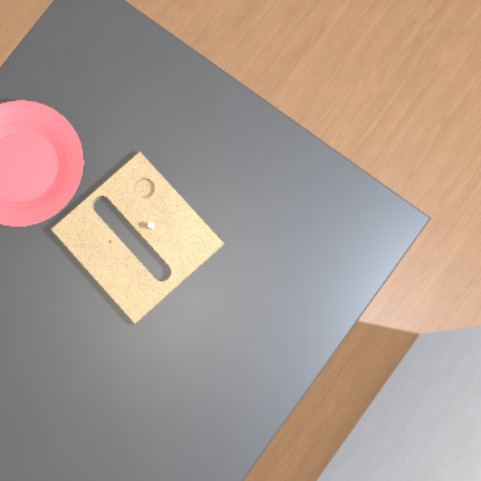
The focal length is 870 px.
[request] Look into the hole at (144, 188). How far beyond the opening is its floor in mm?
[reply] 6mm
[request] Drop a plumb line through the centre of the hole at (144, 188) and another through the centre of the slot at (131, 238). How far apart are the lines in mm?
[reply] 67mm
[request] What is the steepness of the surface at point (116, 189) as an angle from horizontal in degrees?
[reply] 0 deg
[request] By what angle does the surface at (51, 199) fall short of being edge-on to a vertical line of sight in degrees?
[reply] 63 deg
